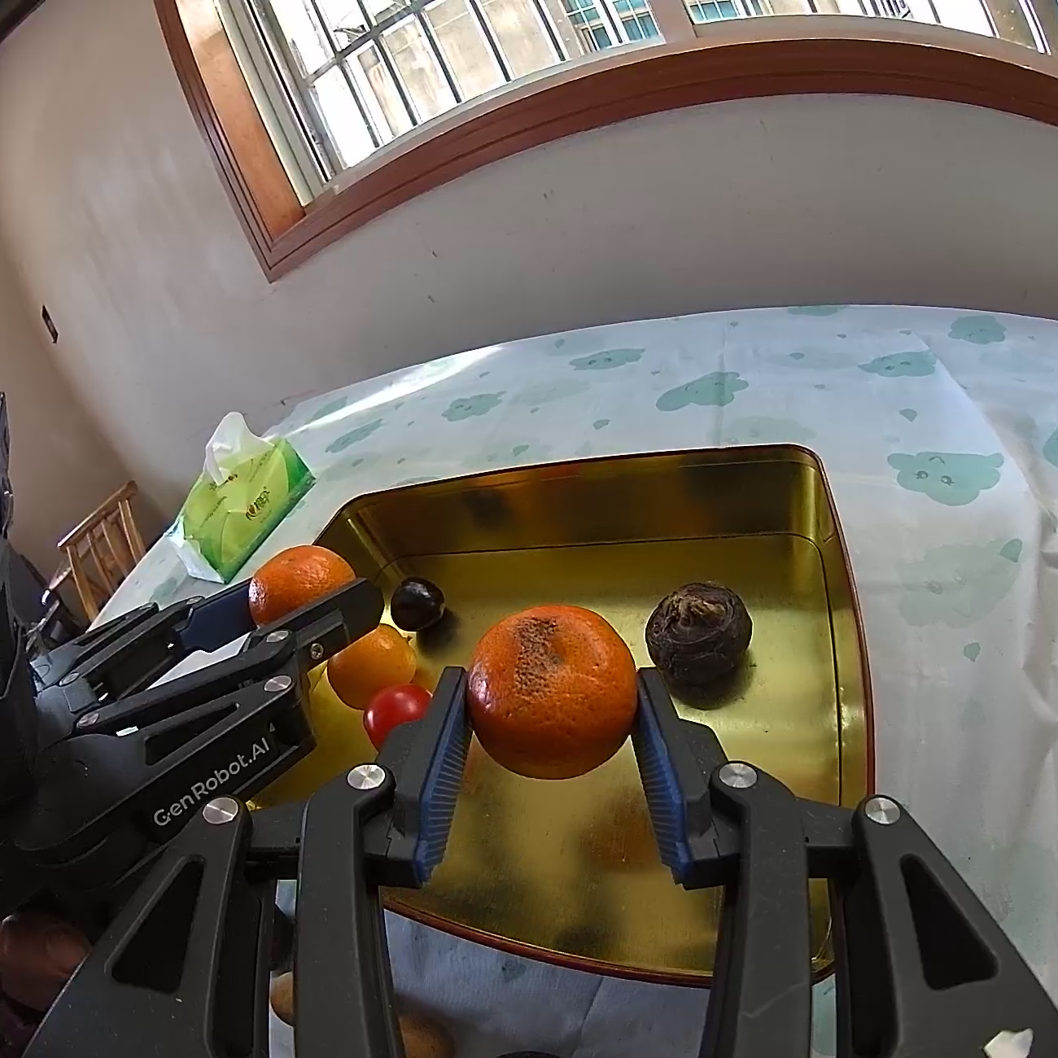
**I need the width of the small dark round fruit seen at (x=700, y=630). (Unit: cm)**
3.6 centimetres.

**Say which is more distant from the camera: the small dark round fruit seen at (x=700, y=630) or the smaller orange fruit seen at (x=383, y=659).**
The smaller orange fruit.

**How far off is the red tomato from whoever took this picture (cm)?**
17.5 centimetres.

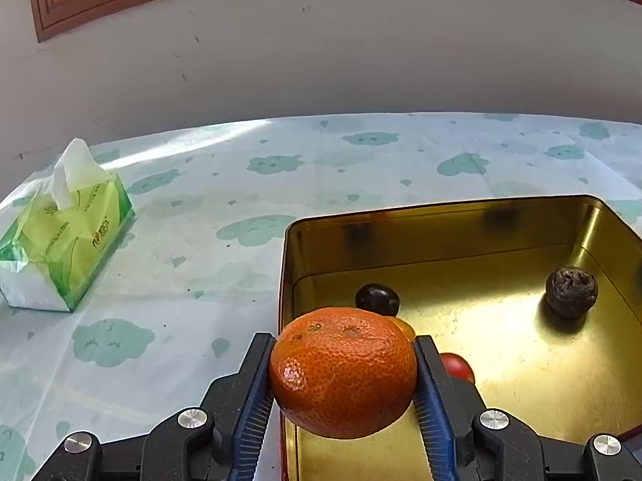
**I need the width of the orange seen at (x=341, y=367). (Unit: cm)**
3.9 centimetres.

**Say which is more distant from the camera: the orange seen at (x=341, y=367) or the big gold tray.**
The big gold tray.

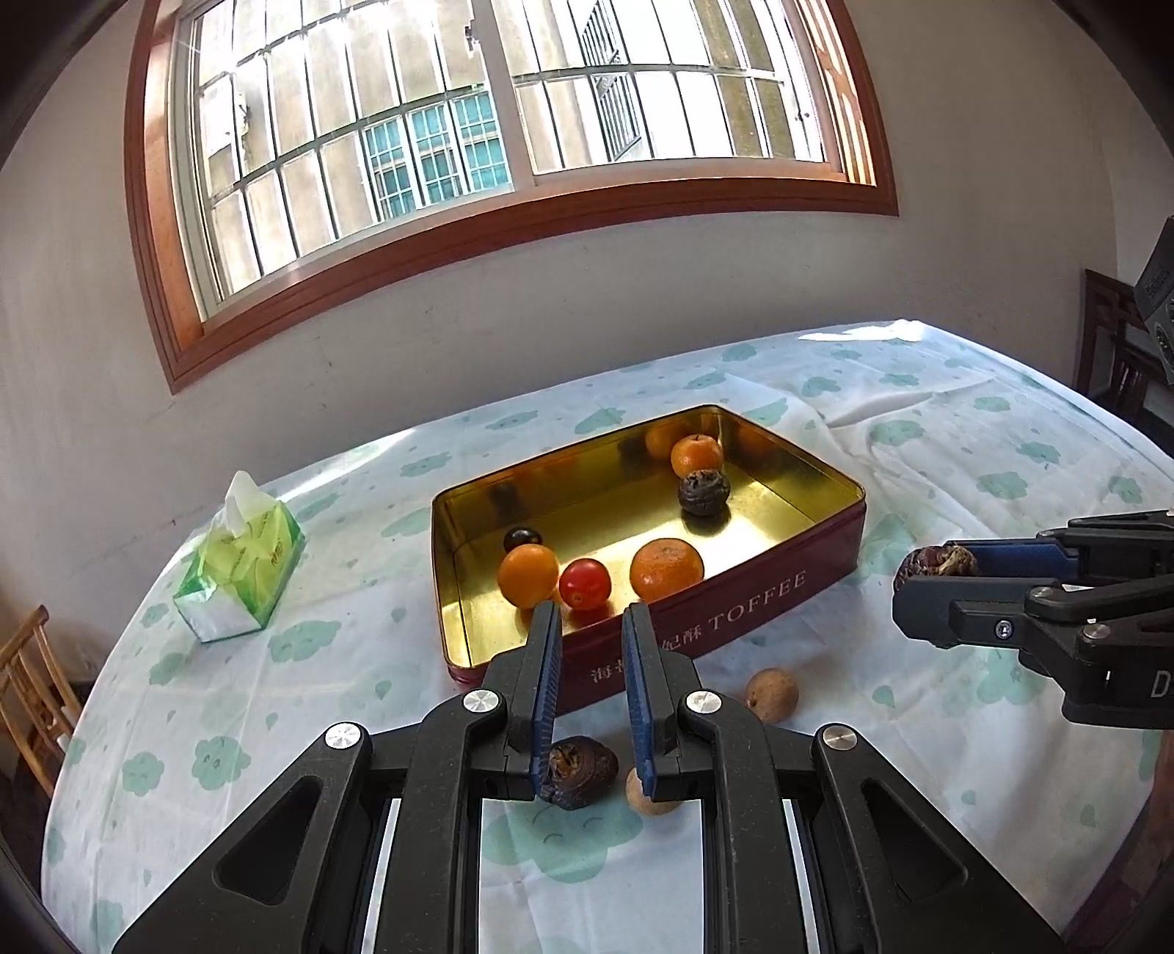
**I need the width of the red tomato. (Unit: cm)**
2.9 centimetres.

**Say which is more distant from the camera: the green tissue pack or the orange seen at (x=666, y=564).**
The green tissue pack.

